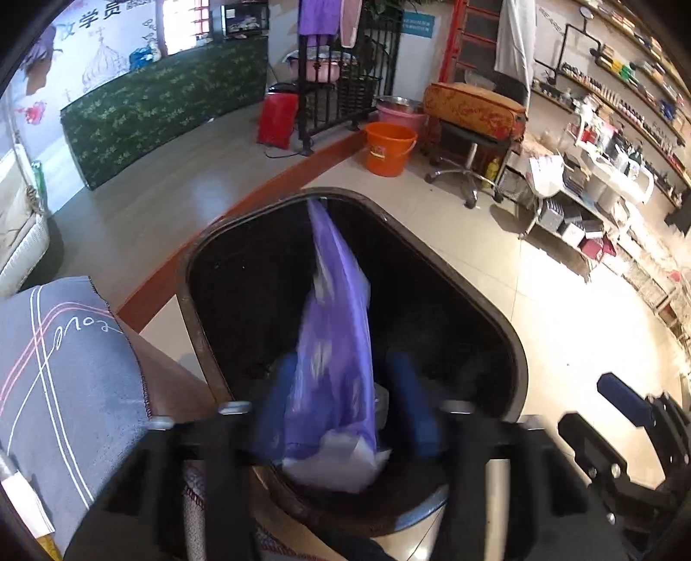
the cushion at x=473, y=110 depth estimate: 90.6 centimetres
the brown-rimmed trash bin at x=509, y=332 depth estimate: 17.3 centimetres
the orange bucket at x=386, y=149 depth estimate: 122.2 centimetres
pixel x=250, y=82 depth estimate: 171.0 centimetres
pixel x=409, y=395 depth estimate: 8.4 centimetres
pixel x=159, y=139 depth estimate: 136.4 centimetres
